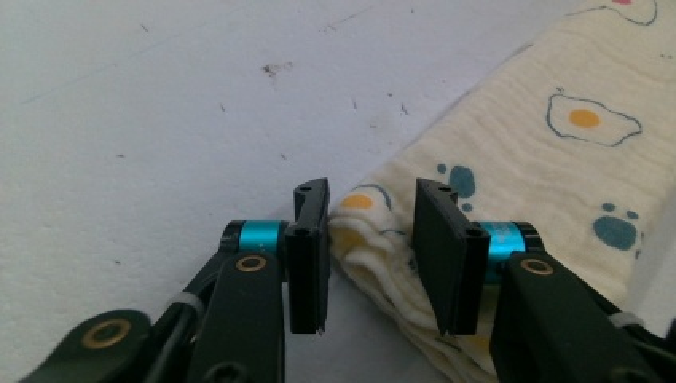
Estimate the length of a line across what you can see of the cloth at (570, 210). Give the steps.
Physical size ≈ 8.3 cm
Edges: (472, 92), (627, 278)
Apparent size = √((627 - 472)² + (278 - 92)²) = 242 px
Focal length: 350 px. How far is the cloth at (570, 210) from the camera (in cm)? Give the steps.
Distance = focal length · physical size / apparent size = 350 · 8.3 / 242 = 12.0 cm
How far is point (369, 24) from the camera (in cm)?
16.9
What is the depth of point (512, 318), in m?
0.064
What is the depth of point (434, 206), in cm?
8.1
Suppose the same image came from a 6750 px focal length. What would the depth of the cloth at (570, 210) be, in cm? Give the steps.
Distance = focal length · physical size / apparent size = 6750 · 8.3 / 242 = 231.5 cm
